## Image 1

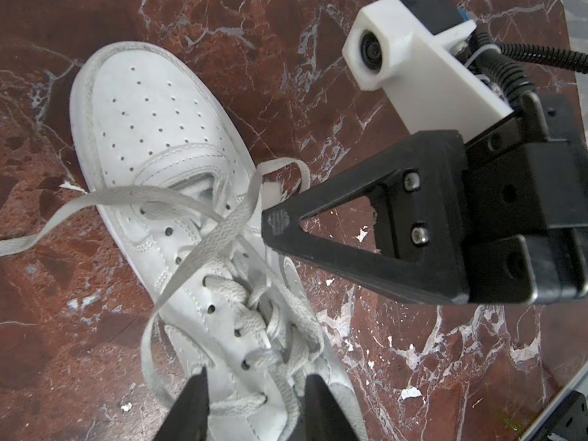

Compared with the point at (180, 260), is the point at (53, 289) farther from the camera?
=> yep
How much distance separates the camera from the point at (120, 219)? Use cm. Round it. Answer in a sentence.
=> I'd say 15 cm.
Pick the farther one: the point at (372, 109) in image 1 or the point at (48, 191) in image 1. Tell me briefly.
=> Looks like the point at (372, 109) in image 1.
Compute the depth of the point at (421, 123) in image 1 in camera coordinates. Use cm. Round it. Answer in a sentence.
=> It's roughly 18 cm from the lens.
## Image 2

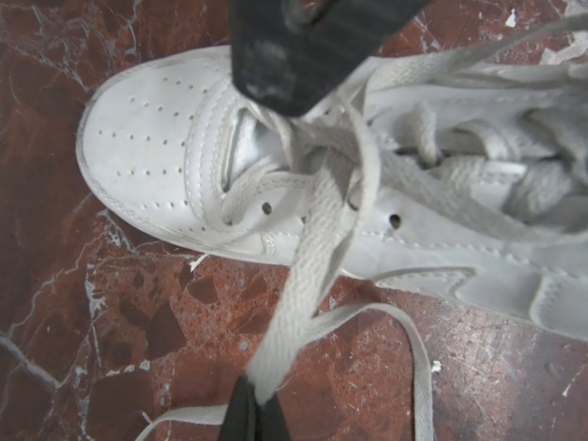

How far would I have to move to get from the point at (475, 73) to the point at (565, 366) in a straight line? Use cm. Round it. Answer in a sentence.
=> I get 16 cm.
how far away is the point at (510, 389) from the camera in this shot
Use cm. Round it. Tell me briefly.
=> Roughly 18 cm.
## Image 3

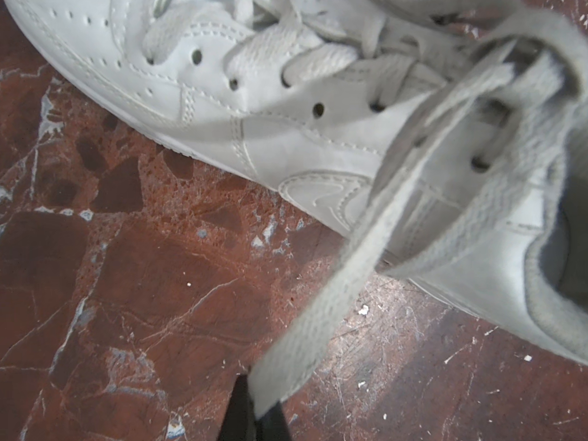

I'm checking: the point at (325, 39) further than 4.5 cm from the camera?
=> yep
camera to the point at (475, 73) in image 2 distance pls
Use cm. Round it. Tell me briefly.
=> Roughly 11 cm from the viewpoint.
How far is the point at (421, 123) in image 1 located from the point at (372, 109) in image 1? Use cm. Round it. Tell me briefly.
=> approx 13 cm
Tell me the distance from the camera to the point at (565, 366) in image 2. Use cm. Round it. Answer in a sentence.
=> Its depth is about 18 cm.
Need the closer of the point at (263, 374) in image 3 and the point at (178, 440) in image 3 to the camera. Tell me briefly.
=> The point at (263, 374) in image 3, I think.
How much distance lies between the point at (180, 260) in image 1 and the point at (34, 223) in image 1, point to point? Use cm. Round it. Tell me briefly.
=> Looks like 10 cm.
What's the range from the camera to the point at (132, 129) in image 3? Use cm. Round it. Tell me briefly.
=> About 15 cm from the camera.
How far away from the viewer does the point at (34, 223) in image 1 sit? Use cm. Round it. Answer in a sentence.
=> It's 17 cm away.
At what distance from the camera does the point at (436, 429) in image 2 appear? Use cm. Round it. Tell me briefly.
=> 18 cm, roughly.
